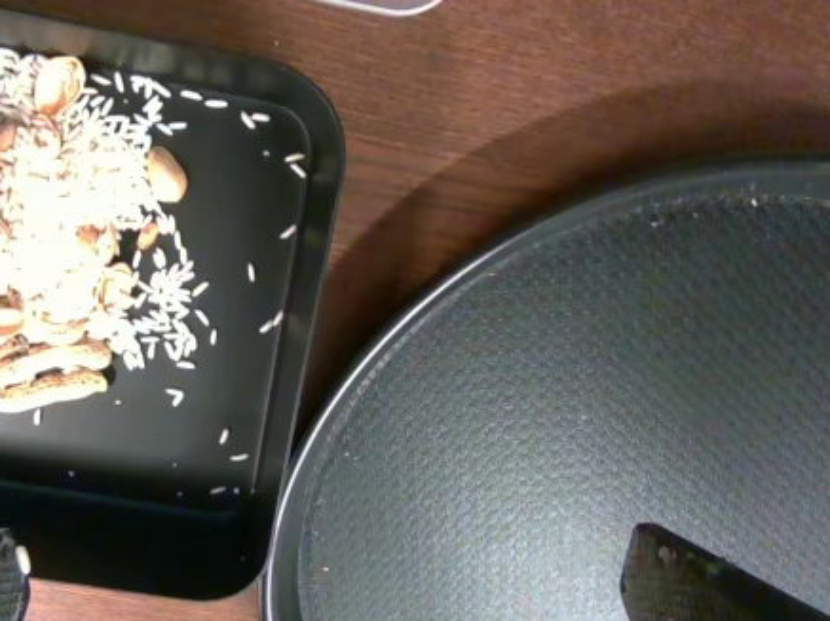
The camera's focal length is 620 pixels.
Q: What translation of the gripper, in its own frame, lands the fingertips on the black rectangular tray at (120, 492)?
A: left: 87 mm, down: 98 mm, forward: 134 mm
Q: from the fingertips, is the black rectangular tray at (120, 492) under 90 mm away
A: no
